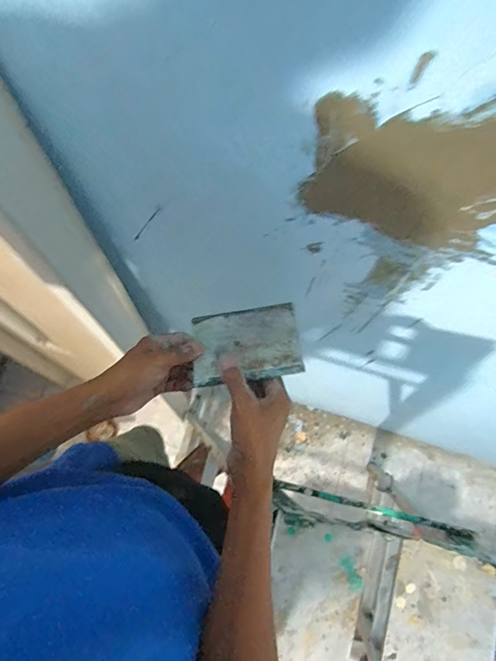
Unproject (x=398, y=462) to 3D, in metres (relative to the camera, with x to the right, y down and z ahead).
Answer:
(0.778, 0.686, 2.089)

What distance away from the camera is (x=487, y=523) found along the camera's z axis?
2.071 meters

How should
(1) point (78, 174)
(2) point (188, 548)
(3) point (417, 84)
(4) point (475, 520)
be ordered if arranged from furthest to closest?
1. (4) point (475, 520)
2. (1) point (78, 174)
3. (2) point (188, 548)
4. (3) point (417, 84)

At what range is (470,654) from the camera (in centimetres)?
39.6

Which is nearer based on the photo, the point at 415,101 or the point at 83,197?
the point at 415,101

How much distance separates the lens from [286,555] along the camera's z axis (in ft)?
1.377

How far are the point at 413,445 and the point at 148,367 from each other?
2.074 m

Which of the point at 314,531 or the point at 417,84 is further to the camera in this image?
the point at 314,531

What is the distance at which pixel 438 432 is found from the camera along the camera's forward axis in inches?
83.38

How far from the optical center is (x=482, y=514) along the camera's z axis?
6.819 ft

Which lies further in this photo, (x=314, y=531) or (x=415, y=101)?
(x=314, y=531)

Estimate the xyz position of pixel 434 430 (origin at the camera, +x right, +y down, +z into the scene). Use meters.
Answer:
(0.979, 0.527, 2.121)

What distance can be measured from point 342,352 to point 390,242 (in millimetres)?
528

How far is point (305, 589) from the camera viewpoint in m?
0.413

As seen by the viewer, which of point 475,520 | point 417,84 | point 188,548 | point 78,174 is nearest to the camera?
point 417,84

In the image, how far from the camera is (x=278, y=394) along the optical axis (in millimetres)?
419

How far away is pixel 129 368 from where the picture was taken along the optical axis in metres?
0.414

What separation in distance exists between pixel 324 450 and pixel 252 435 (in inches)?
72.39

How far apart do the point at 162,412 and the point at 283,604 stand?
1.817m

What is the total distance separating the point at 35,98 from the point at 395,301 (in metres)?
0.534

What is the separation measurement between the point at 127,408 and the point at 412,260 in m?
0.384

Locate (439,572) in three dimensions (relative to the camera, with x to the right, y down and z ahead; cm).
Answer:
(20.1, 25.4, 41.9)

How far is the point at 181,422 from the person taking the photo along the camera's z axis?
83.47 inches
